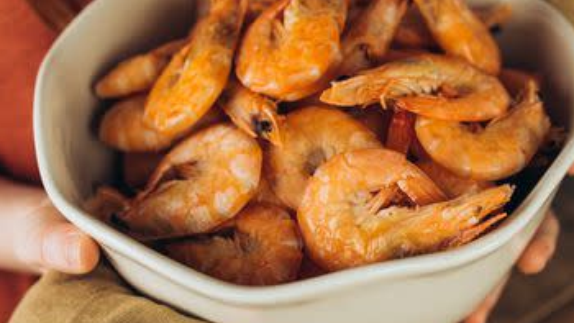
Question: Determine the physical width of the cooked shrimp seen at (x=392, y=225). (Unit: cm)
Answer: 4.5 centimetres

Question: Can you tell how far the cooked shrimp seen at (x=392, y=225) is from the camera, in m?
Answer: 0.570 metres

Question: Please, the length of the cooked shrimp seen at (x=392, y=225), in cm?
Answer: 8.4 centimetres

